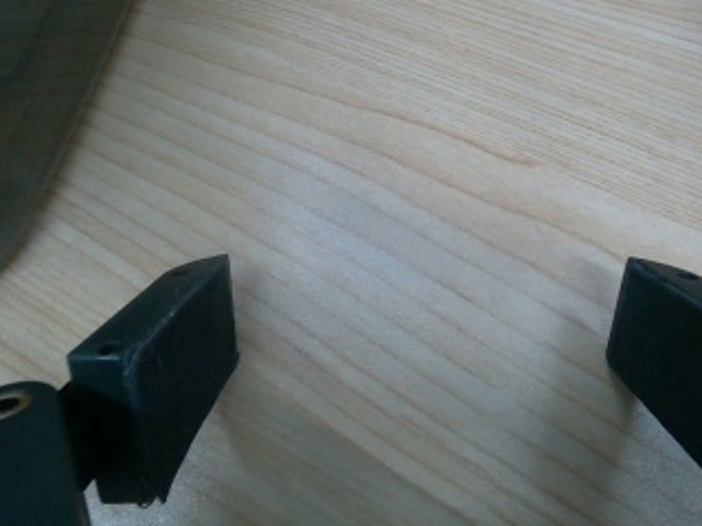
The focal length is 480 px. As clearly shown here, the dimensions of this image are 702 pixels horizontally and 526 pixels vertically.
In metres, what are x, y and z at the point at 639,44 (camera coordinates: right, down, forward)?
(0.090, -0.068, 0.143)

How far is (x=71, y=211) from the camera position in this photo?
0.123 meters

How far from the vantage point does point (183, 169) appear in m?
0.128

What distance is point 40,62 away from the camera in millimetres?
148

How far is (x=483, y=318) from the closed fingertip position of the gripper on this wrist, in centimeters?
1.8

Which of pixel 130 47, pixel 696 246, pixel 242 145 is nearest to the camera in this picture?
pixel 696 246

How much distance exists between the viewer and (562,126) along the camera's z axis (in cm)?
12.9

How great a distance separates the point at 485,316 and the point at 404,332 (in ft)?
0.060

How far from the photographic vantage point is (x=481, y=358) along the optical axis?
0.100 m

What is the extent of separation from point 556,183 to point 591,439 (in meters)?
0.063

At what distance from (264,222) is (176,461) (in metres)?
0.062

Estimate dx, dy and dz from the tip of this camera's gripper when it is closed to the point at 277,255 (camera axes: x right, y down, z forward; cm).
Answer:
(-3.2, -0.8, 0.2)

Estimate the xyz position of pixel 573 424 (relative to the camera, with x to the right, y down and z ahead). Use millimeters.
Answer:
(44, 32, 93)

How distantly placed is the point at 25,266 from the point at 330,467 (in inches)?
3.40

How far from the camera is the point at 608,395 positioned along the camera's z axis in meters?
0.095

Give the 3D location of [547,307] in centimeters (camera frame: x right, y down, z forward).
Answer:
(4.4, 1.0, 10.4)

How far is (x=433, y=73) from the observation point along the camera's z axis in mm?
140

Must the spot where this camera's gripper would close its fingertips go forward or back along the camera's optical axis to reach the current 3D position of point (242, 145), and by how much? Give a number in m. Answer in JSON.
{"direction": "forward", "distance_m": 0.019}

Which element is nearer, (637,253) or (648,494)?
(648,494)

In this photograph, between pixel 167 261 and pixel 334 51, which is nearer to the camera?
pixel 167 261

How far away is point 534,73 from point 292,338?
0.344ft

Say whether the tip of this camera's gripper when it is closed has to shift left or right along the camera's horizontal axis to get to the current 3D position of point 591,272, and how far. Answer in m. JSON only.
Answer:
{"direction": "right", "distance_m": 0.041}

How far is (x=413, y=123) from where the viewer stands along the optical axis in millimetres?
131

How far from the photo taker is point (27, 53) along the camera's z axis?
15.0 centimetres

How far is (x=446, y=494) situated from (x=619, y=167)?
92mm

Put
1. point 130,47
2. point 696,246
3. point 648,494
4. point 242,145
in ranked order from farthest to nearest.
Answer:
1. point 130,47
2. point 242,145
3. point 696,246
4. point 648,494

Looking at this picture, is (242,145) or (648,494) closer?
(648,494)
